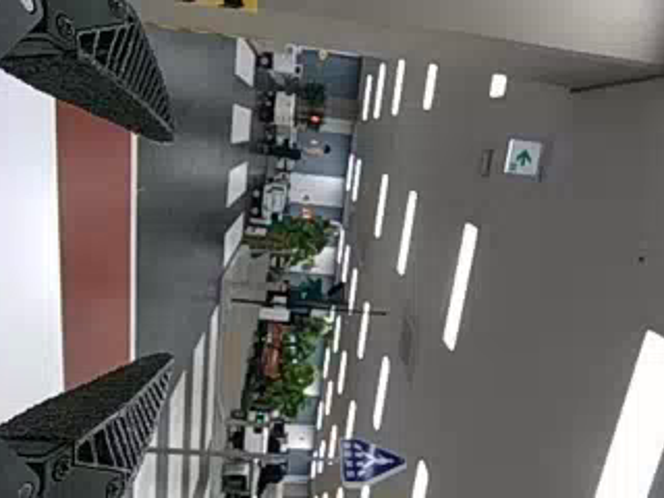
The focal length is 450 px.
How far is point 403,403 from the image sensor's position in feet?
20.291

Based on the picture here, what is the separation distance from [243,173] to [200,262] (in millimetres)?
3145

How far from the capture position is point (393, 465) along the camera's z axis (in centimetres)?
330.8

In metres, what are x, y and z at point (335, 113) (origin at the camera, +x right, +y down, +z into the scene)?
(0.085, -3.552, 11.721)

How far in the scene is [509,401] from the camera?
328.2cm

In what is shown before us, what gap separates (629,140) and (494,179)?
1.648m

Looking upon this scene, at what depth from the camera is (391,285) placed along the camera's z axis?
7.718 m

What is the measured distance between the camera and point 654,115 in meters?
2.094

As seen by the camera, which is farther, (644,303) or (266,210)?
(266,210)

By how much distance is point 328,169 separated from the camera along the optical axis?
1212.3cm

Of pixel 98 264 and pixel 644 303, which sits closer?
pixel 644 303

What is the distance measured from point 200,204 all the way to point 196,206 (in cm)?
13.5

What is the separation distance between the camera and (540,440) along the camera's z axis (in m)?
2.829

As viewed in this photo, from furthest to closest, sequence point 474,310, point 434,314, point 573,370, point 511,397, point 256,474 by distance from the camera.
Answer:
point 256,474 → point 434,314 → point 474,310 → point 511,397 → point 573,370

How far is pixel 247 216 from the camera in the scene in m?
9.482

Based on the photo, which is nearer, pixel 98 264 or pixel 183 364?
pixel 98 264

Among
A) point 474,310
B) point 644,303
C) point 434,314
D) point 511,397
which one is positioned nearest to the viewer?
point 644,303

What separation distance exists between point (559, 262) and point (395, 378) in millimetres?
4396

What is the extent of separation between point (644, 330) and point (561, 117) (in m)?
1.548

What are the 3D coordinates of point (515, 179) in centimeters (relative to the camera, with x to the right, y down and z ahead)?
(145.5, -55.2, 350.1)

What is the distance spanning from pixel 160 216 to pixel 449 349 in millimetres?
3061

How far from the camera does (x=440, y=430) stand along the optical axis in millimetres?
4657

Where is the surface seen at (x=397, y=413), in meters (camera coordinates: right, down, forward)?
(0.944, 2.382, 6.454)
